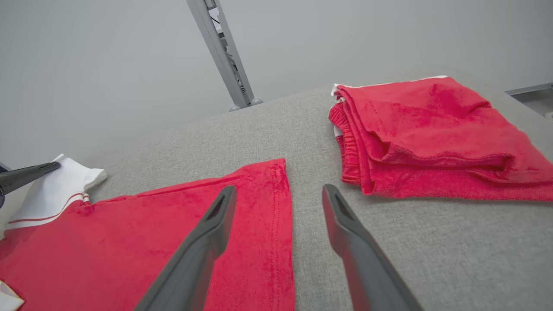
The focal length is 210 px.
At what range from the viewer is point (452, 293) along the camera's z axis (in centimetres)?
13.2

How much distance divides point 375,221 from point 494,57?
767 millimetres

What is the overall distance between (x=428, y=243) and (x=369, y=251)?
0.118 meters

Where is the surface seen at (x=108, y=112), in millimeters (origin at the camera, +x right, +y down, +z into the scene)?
(-530, -191, 657)

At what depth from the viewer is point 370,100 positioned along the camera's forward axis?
200 millimetres

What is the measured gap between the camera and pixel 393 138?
161 millimetres

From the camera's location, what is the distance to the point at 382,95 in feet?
0.692

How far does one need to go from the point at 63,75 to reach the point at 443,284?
901mm

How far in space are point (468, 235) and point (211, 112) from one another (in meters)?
0.678

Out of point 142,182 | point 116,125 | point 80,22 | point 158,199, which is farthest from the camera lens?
point 116,125

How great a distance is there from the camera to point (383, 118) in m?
0.186

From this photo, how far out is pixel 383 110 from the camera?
192 millimetres

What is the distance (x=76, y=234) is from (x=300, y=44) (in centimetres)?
59.3

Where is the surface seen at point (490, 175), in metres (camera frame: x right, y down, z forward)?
(0.157, 0.002, 0.151)

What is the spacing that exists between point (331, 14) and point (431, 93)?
0.428 m

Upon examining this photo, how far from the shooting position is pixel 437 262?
144 millimetres

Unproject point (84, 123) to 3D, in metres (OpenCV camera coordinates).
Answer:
(-0.629, -0.162, 0.677)

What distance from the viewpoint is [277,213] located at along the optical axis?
195 millimetres

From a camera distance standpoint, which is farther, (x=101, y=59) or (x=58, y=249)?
(x=101, y=59)

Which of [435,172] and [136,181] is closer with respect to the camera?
[435,172]

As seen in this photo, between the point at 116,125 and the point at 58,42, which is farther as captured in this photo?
the point at 116,125

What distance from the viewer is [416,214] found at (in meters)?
0.168

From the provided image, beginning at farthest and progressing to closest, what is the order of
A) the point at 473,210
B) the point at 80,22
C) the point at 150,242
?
1. the point at 80,22
2. the point at 150,242
3. the point at 473,210
